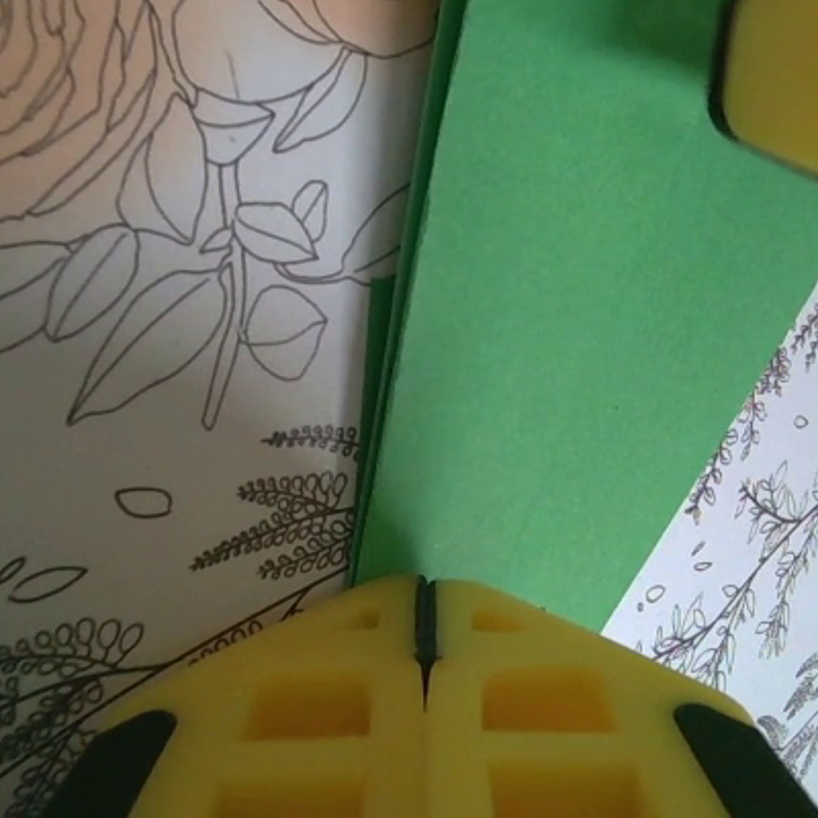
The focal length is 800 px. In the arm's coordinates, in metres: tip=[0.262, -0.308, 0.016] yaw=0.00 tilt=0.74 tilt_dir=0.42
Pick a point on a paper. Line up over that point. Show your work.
Paper: at (84, 91)
Spot straight below the gripper: (408, 610)
Gap right in the picture ~ -0.033 m
Gap up in the picture ~ 0.058 m
Picture right, in the arm's axes = (cos(yaw), sin(yaw)) = (cos(0.00), sin(0.00)) = (1.000, 0.000)
Picture up, in the arm's axes = (-sin(yaw), cos(yaw)) = (0.000, 1.000)
Move = gap right * picture right + gap up * picture up = -0.033 * (1.000, 0.000) + 0.058 * (0.000, 1.000) = (-0.033, 0.058) m
Goal = tip + move = (0.262, -0.308) + (-0.033, 0.058) = (0.229, -0.250) m
Distance to move = sqrt((-0.033)**2 + 0.058**2) = 0.067 m
Lined up already (within 0.02 m)? 0.067 >= 0.02, so no
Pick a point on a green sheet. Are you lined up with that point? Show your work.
Green sheet: at (612, 270)
Spot straight below the gripper: (408, 610)
Gap right in the picture ~ 0.033 m
Gap up in the picture ~ 0.038 m
Picture right, in the arm's axes = (cos(yaw), sin(yaw)) = (cos(0.00), sin(0.00)) = (1.000, 0.000)
Picture up, in the arm's axes = (-sin(yaw), cos(yaw)) = (0.000, 1.000)
Move = gap right * picture right + gap up * picture up = 0.033 * (1.000, 0.000) + 0.038 * (0.000, 1.000) = (0.033, 0.038) m
Goal = tip + move = (0.262, -0.308) + (0.033, 0.038) = (0.295, -0.270) m
Distance to move = sqrt(0.033**2 + 0.038**2) = 0.050 m
Lined up (within 0.02 m)? 0.050 >= 0.02, so no
